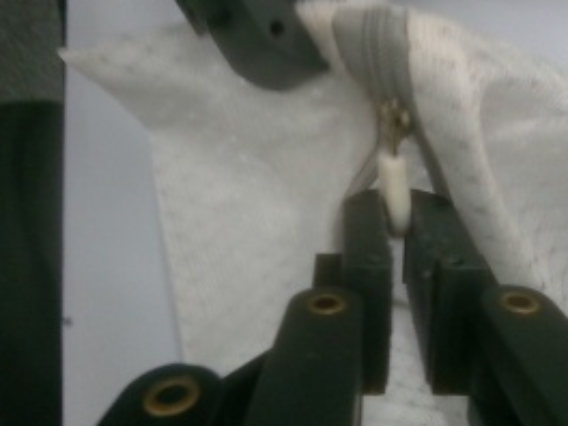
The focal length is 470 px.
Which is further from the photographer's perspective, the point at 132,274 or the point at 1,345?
the point at 1,345

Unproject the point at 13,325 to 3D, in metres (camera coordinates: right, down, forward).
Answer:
(-0.125, 0.053, 0.241)

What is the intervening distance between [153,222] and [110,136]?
4.7 cm

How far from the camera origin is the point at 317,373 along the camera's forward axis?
54mm

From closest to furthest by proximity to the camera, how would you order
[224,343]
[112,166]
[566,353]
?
1. [566,353]
2. [224,343]
3. [112,166]

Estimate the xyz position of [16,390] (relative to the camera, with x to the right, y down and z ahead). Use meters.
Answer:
(-0.120, 0.080, 0.233)

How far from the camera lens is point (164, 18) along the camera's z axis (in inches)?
9.18

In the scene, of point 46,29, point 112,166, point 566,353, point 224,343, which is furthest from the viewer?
point 46,29

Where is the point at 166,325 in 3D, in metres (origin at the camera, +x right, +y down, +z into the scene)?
(-0.041, 0.040, 0.177)

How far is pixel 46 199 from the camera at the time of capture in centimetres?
25.9

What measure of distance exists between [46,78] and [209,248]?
1.012 meters

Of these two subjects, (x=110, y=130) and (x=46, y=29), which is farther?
(x=46, y=29)

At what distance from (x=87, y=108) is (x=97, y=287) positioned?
82 mm

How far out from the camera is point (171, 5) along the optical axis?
236mm

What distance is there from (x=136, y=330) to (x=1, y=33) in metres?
1.156

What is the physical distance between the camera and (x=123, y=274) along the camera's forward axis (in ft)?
0.611

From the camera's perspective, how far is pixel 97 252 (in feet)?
0.626

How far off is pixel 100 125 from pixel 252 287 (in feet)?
0.332

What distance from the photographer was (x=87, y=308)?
0.183 m

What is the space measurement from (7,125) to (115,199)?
0.423 feet

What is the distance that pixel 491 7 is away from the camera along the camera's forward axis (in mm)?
218

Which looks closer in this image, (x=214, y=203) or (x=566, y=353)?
(x=566, y=353)

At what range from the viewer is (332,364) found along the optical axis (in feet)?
0.182
